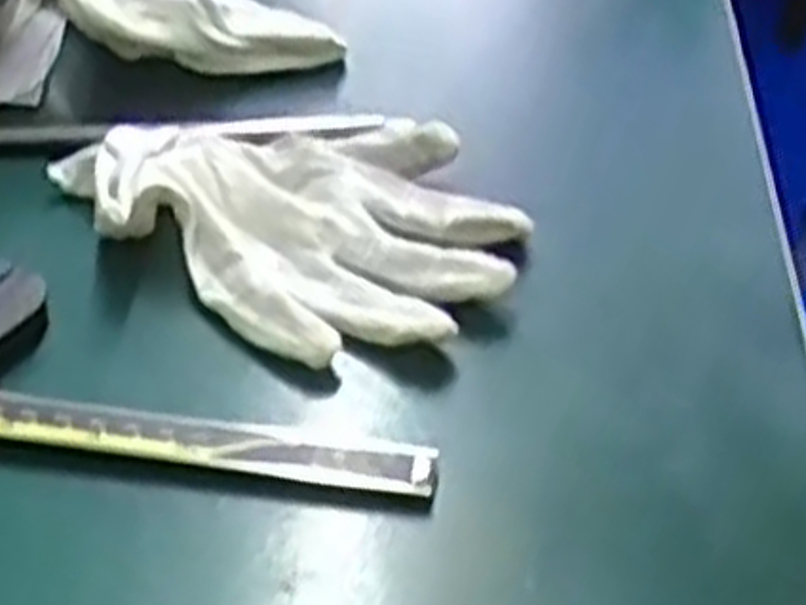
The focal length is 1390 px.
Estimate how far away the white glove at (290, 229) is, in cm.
45.1
